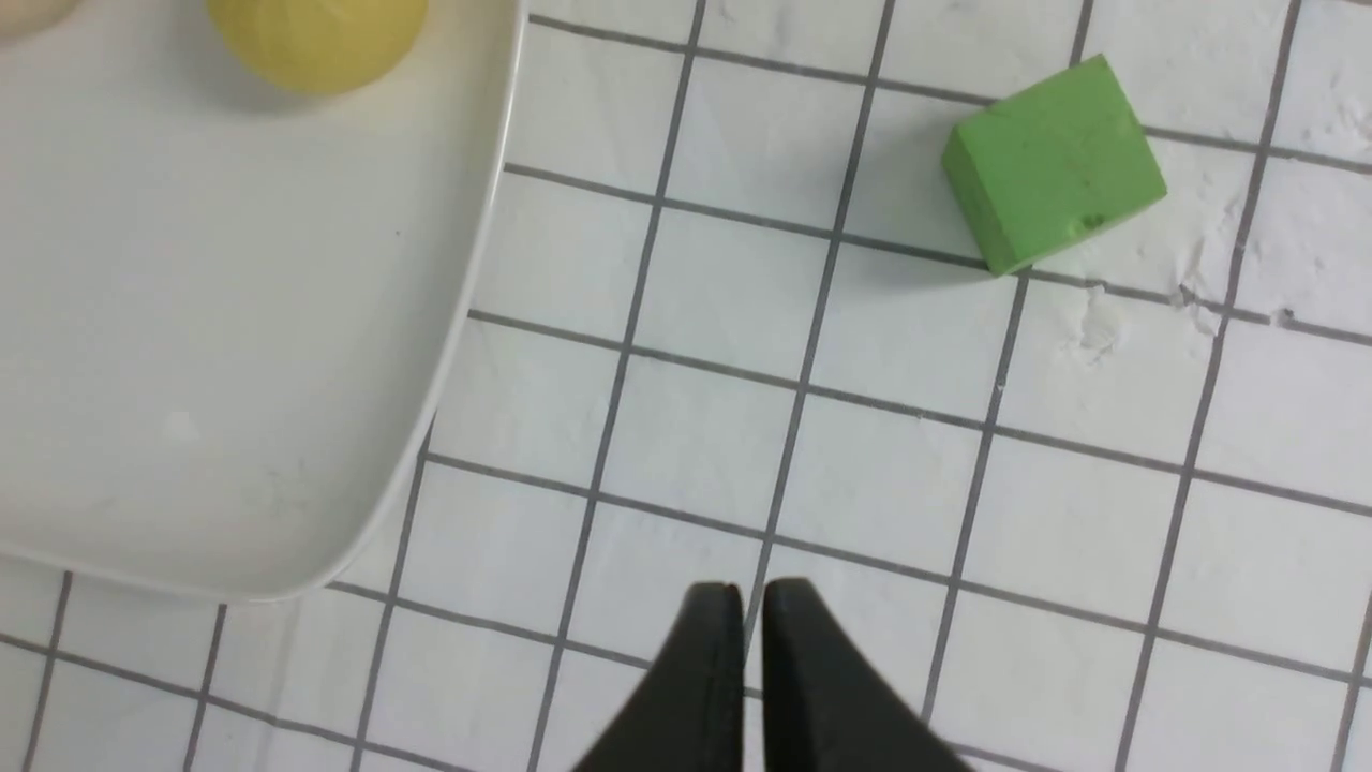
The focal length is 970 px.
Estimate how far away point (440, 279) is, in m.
0.257
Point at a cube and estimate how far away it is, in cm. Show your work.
Location: (1050, 164)
Edge pixels: (962, 207), (1138, 124)
Apparent span = √((1138 - 962)² + (207 - 124)²) = 195 px
Real span ≈ 4.2 cm
Depth = focal length · real span / apparent span = 970 · 4.2 / 195 = 20.9 cm
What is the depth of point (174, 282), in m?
0.271
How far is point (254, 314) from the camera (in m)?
0.267
